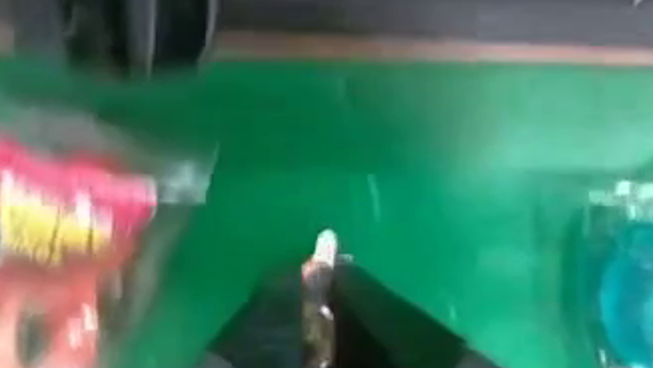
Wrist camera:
Query: What distance separates pixel 282,281 from the candy located at 40,293 (centimeters)? Number only.
Result: 4.0
Query: What's the camera depth reading for the candy located at 40,293 (centimeters)? Number only.
Result: 10.2
Query: What distance is pixel 34,129 from the camera at (centimeters)? Number only.
Result: 9.8
Query: From the camera's point of view, how much farther is pixel 438,259 than pixel 286,297 (centimeters)? Number only.
Result: 2.1
Query: What is the distance between the camera and pixel 280,73 (centimeters)? Number only.
Result: 10.3
Query: In this picture, how far from the camera is pixel 282,281 (centimeters)? Number only.
Result: 9.9
